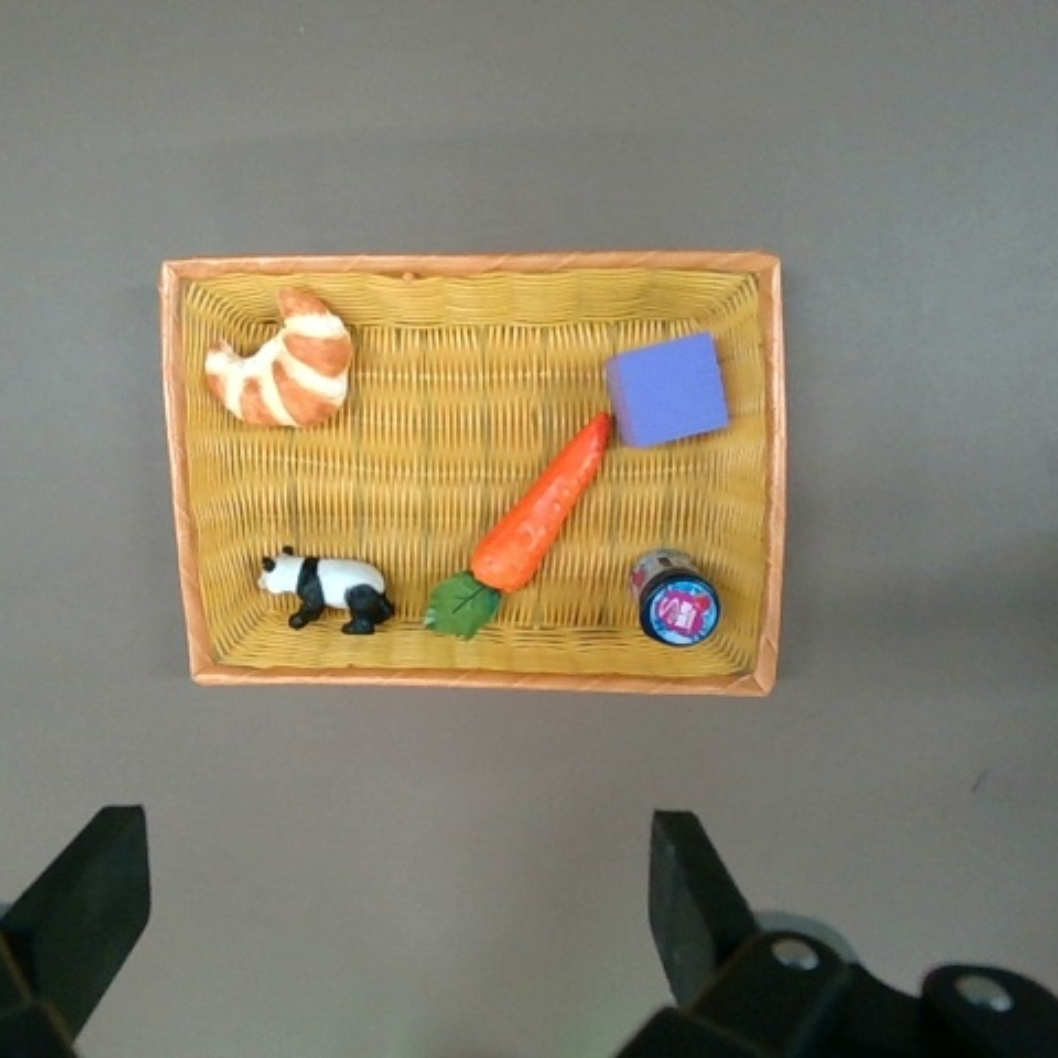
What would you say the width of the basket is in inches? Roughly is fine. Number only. 11
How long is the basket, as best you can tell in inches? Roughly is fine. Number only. 16
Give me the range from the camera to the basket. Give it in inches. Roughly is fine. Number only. 24
